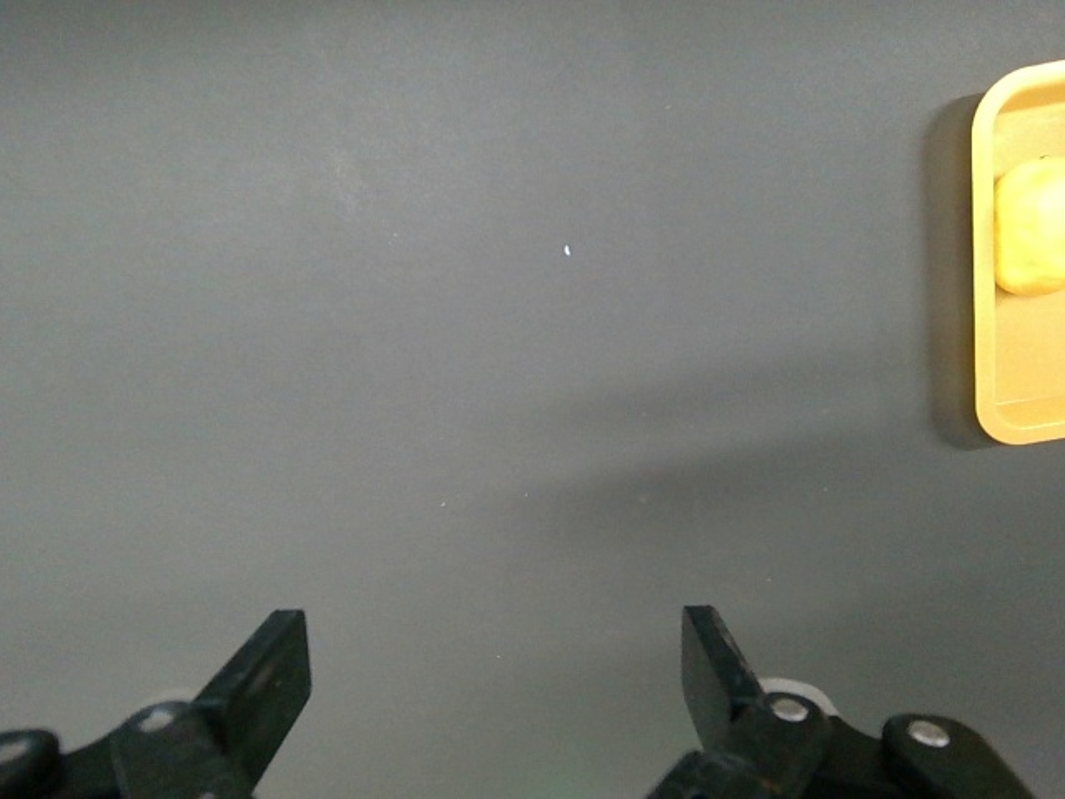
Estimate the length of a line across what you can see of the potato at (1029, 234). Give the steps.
True span ≈ 9.0 cm
Edges: (1029, 162), (1029, 295)
Span in pixels = 295 − 162 = 133 px
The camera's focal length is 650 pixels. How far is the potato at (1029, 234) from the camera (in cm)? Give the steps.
Distance from the camera = focal length × true span / span in pixels = 650 × 9.0 / 133 = 44.0 cm
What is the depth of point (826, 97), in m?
0.45
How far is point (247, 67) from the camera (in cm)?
44.4
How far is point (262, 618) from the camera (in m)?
0.54
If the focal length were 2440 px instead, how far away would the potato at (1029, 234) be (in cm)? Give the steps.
Distance from the camera = focal length × true span / span in pixels = 2440 × 9.0 / 133 = 165.1 cm
